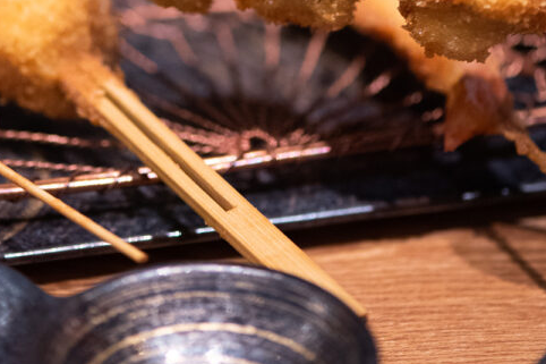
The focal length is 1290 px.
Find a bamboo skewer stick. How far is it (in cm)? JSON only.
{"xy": [190, 176], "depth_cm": 24.2}
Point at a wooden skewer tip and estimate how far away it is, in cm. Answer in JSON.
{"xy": [19, 182], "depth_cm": 23.7}
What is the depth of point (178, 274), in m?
0.21
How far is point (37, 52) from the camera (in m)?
0.26
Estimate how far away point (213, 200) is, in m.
0.24
